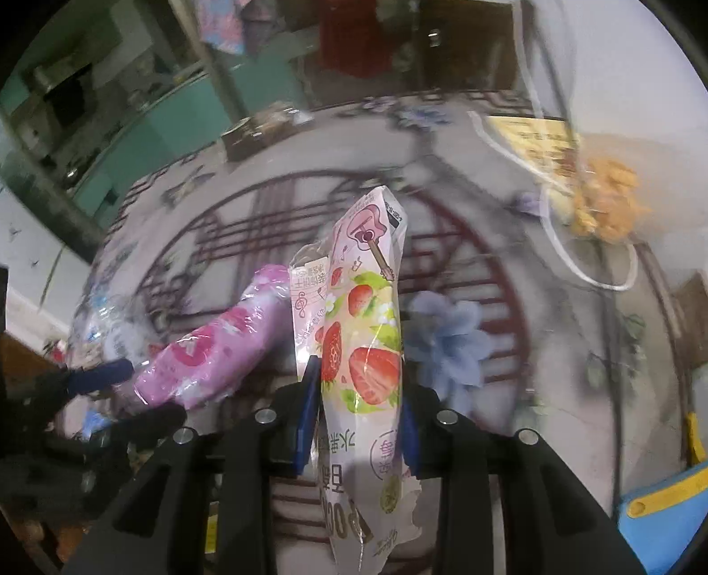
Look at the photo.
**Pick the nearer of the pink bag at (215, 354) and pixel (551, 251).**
pink bag at (215, 354)

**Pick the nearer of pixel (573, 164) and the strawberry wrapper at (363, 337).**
strawberry wrapper at (363, 337)

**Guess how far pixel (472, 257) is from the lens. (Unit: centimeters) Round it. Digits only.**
21

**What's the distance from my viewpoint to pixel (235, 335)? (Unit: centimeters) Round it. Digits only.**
17

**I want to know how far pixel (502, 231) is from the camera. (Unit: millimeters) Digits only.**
215

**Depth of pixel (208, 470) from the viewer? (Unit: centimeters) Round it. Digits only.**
6

